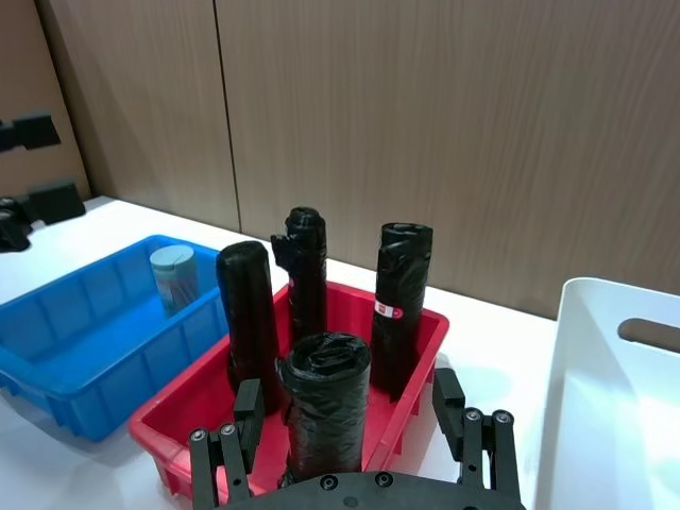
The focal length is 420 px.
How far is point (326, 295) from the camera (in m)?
0.437
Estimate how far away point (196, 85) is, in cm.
63.9
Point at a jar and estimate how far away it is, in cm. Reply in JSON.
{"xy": [175, 274], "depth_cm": 47.3}
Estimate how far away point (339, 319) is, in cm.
46.7
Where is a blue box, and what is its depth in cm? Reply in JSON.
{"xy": [67, 330], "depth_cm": 47.0}
